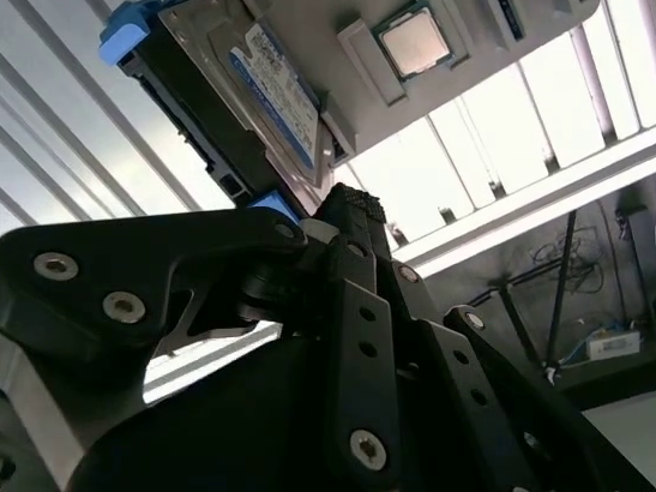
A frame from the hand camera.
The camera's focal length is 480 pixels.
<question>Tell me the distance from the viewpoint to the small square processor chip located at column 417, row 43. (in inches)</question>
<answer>~10.9 inches.</answer>
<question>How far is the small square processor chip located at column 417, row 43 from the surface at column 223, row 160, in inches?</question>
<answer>~6.5 inches.</answer>
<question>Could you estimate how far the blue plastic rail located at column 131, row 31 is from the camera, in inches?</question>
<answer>~5.5 inches.</answer>
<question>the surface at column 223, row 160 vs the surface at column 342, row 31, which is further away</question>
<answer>The surface at column 342, row 31.</answer>
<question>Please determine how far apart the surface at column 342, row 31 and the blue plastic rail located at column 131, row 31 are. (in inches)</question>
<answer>~6.3 inches.</answer>
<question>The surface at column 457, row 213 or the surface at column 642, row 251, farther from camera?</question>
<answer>The surface at column 642, row 251.</answer>
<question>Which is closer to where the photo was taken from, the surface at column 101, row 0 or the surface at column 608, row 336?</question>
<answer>The surface at column 101, row 0.</answer>
